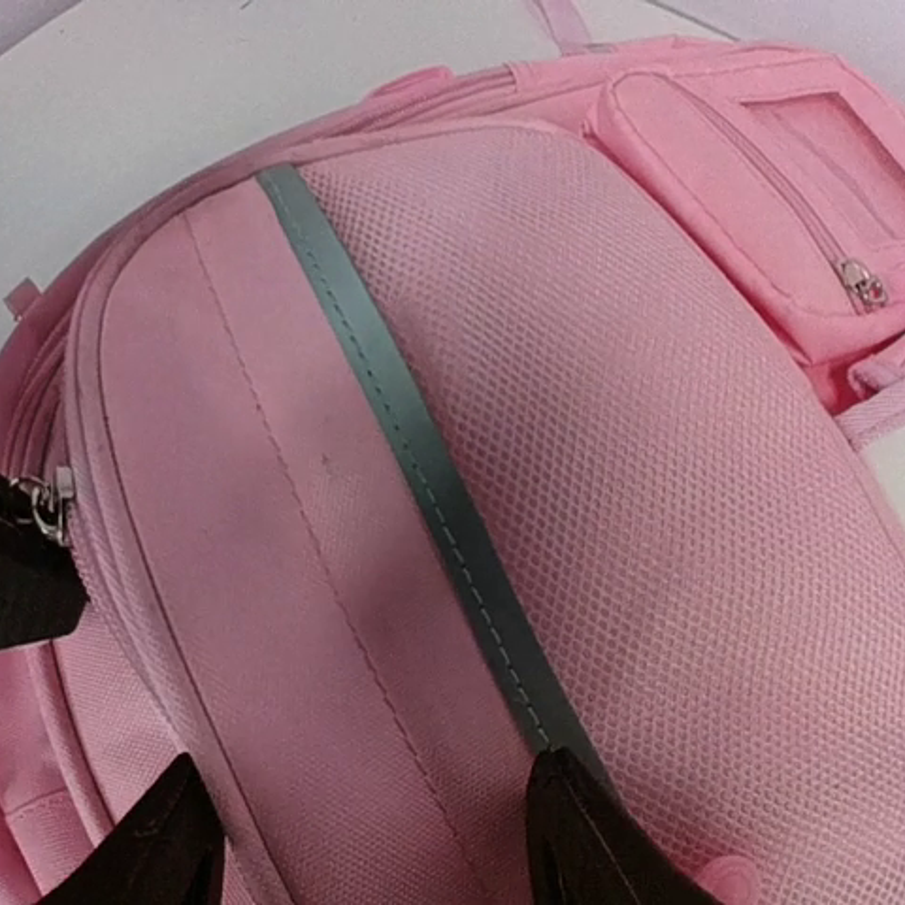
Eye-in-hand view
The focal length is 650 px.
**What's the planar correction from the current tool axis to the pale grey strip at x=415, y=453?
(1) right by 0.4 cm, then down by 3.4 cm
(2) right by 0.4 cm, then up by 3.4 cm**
(2)

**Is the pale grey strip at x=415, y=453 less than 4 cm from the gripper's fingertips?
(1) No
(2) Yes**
(1)

